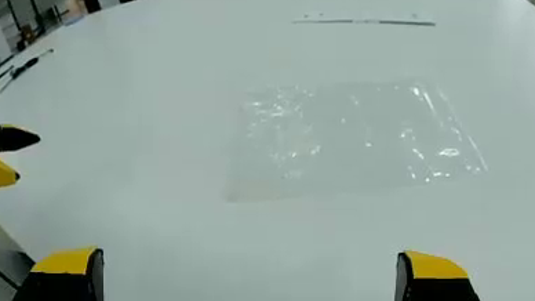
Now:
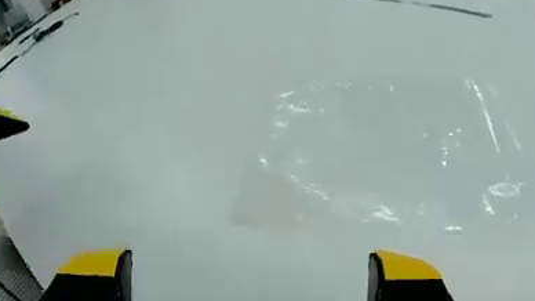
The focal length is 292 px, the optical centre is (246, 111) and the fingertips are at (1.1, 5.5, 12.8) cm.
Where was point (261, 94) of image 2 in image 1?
[231, 106]
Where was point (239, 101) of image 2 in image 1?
[216, 112]
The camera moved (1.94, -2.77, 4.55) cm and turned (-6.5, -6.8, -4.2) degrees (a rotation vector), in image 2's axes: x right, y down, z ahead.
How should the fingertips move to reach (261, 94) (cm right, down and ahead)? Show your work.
Same point in image 1: (231, 106)
Lens distortion: small
Without the rotation = (231, 106) rotated by (6.5, 6.8, 4.2) degrees = (267, 73)
Shift in y = 73 - 94 = -21 px
Pixels from centre = 73 - 111 = -38 px
Depth = (focal length * move down - pixels from centre * move ahead) / shift = (292 * (-2.77) - (-38) * 4.55) / (-21) = (-808.84 - (-172.9)) / (-21) = -635.94 / (-21) = 30.3 cm
Right of the camera = (x - centre x) * depth / focal length = (261 - 246) * 30.3 / 292 = 1.6 cm
Down from the camera = (y - centre y) * depth / focal length = (94 - 111) * 30.3 / 292 = -1.8 cm
Offset = (right, down, depth) - fingertips = (1.6, -1.8, 30.3) - (1.1, 5.5, 12.8) = (0.5, -7.3, 17.5) cm
If I closed now, would that point be between the fingertips? no
